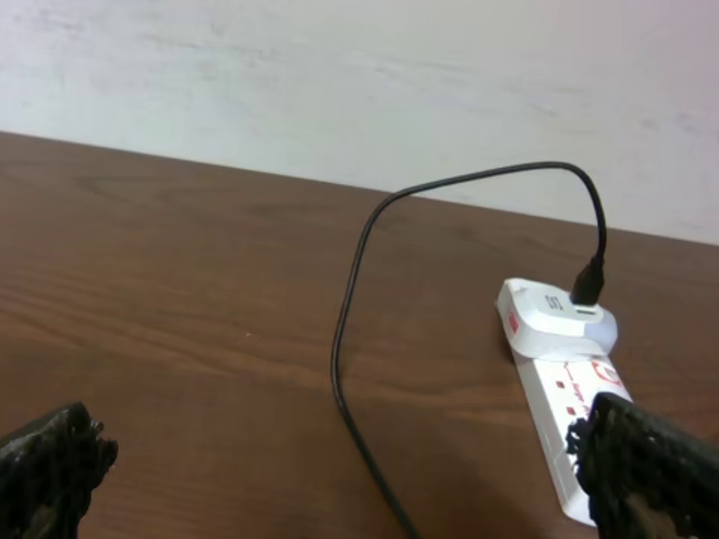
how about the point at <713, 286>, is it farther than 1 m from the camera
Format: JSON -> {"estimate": false}
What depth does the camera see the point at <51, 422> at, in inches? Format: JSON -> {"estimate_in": 3.0}
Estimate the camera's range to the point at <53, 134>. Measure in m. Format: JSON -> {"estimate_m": 0.592}
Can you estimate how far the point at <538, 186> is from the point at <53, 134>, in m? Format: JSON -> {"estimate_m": 0.613}
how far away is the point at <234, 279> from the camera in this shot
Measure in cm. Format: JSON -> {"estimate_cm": 40.6}
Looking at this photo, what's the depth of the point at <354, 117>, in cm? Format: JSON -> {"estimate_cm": 57.4}
